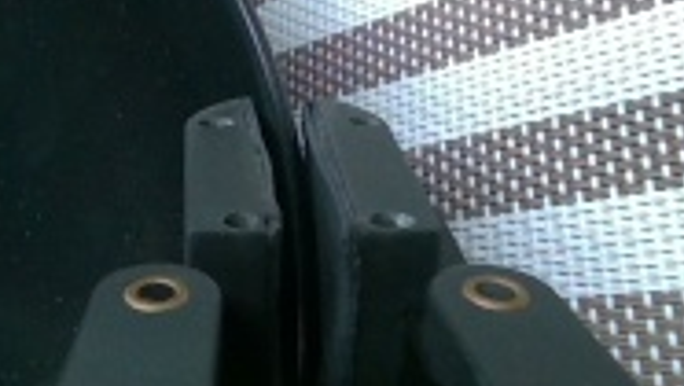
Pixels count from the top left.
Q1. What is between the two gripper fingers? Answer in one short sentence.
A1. The thin edge of a large, dark object is between the two fingers.

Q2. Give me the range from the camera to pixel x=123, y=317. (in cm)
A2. 6.5

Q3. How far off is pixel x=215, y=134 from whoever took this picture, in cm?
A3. 9.3

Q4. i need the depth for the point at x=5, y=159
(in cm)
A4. 17.7

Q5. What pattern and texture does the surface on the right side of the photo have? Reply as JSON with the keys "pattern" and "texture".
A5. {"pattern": "striped", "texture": "woven"}

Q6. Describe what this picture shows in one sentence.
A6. A close-up view shows two dark gripper fingers on either side of the rim of a large dark object, with a brown and white striped woven mat to the right.

